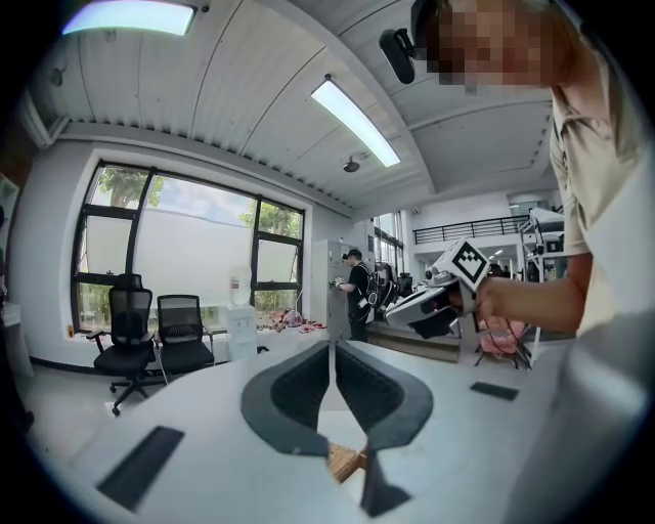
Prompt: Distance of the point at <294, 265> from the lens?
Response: The camera is 2.90 m from the point at <294, 265>.

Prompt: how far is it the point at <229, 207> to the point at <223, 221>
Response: Estimated: 0.26 m.

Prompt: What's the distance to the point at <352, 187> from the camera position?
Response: Somewhere near 2.75 m.

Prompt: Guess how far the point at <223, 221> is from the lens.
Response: About 2.04 m from the camera.

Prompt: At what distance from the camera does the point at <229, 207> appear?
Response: 2.10 m from the camera.

